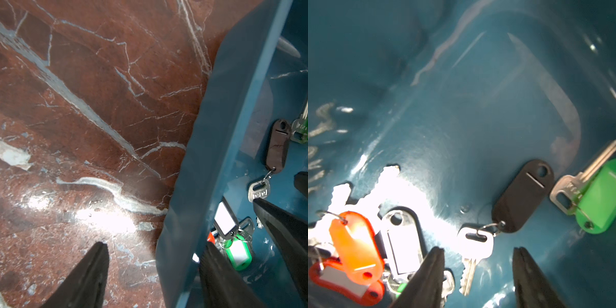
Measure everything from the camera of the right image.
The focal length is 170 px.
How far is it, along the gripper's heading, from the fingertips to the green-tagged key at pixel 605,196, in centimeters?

2.3 centimeters

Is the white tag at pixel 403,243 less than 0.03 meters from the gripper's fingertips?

No

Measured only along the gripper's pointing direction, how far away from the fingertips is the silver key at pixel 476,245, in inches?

0.7 inches

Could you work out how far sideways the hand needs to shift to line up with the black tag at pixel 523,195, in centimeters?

Right by 2.8 centimeters

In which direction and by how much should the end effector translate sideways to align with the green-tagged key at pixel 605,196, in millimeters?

Right by 79 millimeters

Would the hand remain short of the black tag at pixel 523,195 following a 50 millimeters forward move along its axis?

No

